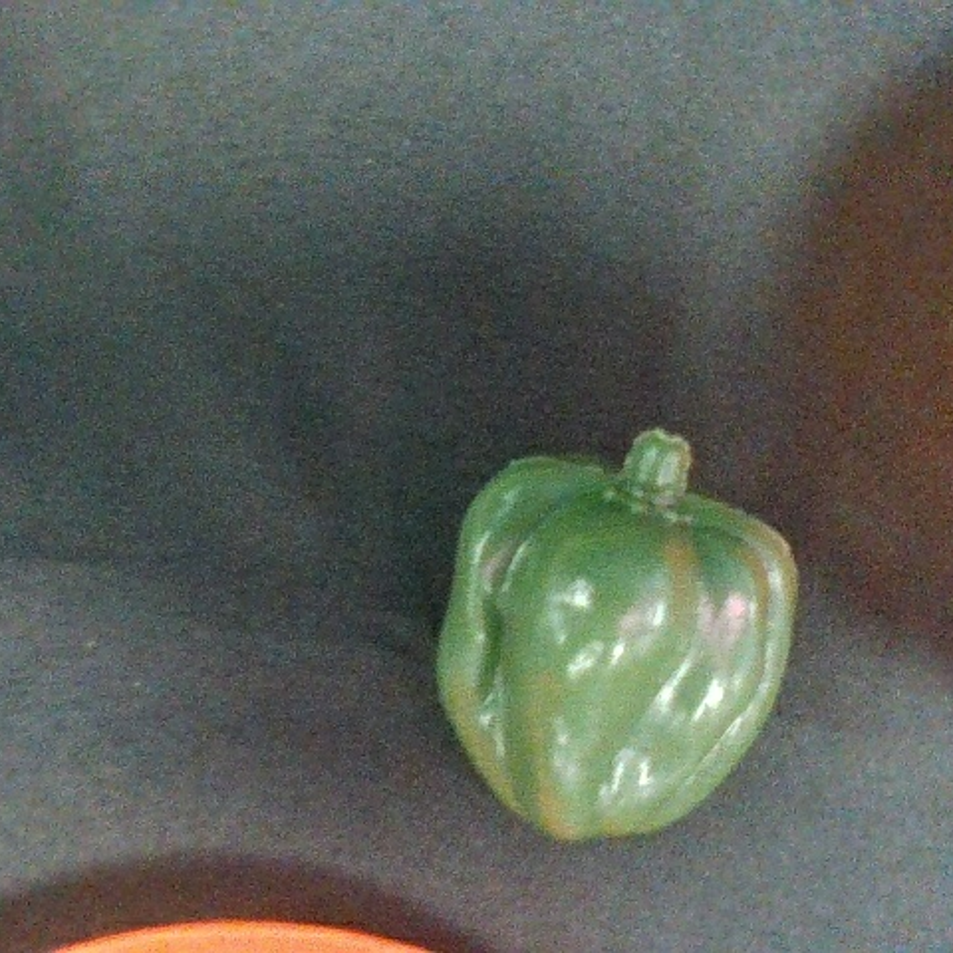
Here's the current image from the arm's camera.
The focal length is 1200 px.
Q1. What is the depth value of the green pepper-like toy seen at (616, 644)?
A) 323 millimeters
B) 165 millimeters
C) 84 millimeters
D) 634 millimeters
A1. B)

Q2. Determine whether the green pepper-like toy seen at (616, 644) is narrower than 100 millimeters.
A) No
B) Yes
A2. B)

